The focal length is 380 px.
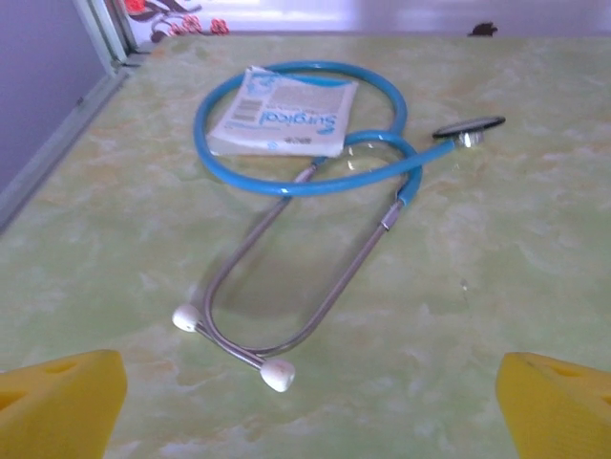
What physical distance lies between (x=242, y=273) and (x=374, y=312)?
7.2 centimetres

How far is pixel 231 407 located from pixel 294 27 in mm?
386

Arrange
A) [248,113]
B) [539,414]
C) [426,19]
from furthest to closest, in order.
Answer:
[426,19]
[248,113]
[539,414]

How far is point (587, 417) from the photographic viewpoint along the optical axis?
2.58 inches

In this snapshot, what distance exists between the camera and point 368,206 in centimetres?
22.8

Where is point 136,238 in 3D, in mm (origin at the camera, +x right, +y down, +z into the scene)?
(-101, 6, 222)

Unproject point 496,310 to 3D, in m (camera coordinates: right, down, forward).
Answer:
(0.094, 0.040, 0.182)

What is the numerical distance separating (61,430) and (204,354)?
0.10 metres

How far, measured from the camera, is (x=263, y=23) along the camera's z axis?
1.339ft

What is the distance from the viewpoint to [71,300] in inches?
7.75

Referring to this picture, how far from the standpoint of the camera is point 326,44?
37.6 cm

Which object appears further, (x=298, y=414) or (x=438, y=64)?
(x=438, y=64)

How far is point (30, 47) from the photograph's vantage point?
1.090ft

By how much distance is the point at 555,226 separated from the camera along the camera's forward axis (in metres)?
0.21

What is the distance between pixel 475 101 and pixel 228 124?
7.71 inches

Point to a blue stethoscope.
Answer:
(286, 188)

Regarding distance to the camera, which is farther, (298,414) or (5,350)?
(5,350)

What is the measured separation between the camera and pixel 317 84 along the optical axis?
0.30 m
